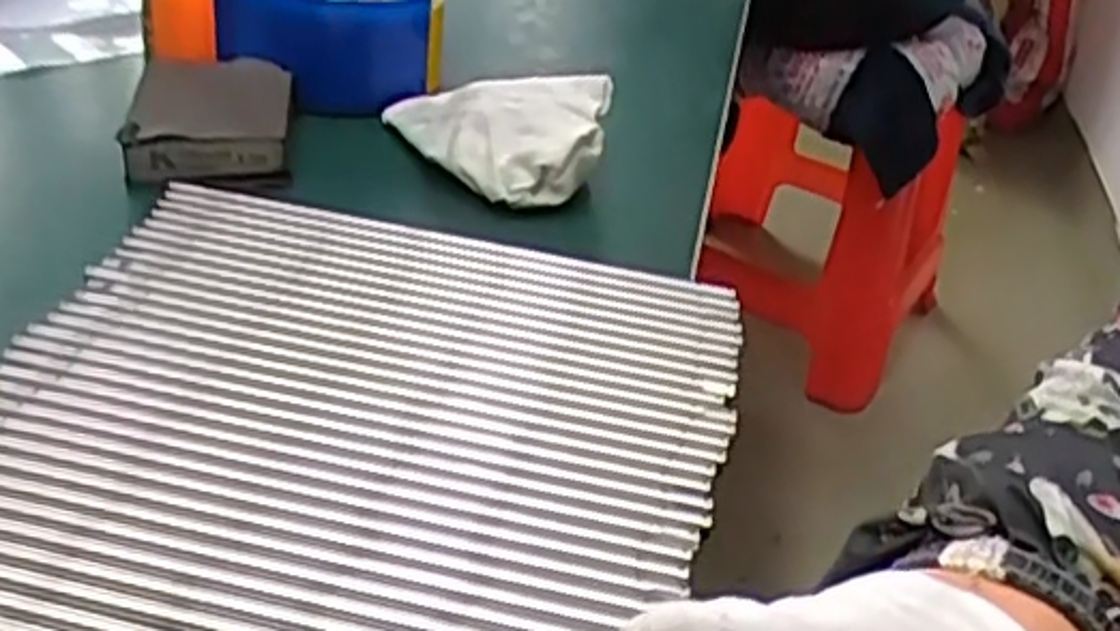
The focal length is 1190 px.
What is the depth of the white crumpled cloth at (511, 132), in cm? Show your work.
Edges: (381, 115), (610, 108)
Real size ~ 10.7 cm
Size in the image = sqrt((610 - 381)**2 + (115 - 108)**2) = 229 px
Distance from the camera = focal length * real size / size in the image = 1190 * 10.7 / 229 = 55.6 cm
